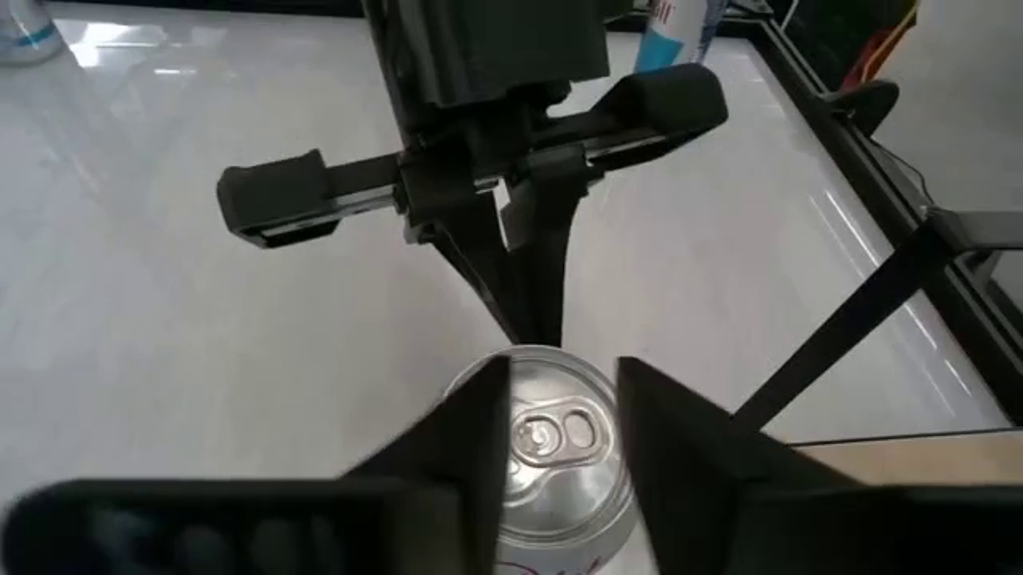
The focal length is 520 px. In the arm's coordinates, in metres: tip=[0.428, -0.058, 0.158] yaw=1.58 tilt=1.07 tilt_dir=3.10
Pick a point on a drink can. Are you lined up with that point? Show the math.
Drink can: pixel (673, 40)
Going straight down, the gripper lands at: (554, 422)
Gap right in the image ~ 0.112 m
Gap up in the image ~ 0.341 m
Image right, in the arm's axes = (cos(yaw), sin(yaw)) = (cos(1.58), sin(1.58)) = (-0.009, 1.000)
Image up, in the arm's axes = (-sin(yaw), cos(yaw)) = (-1.000, -0.009)
Move = gap right * image right + gap up * image up = 0.112 * (-0.009, 1.000) + 0.341 * (-1.000, -0.009) = (-0.342, 0.109) m
Goal = tip + move = (0.428, -0.058) + (-0.342, 0.109) = (0.086, 0.051) m
Length of the move = sqrt((-0.342)**2 + 0.109**2) = 0.359 m
Lined up (within 0.02 m)? 0.359 >= 0.02, so no
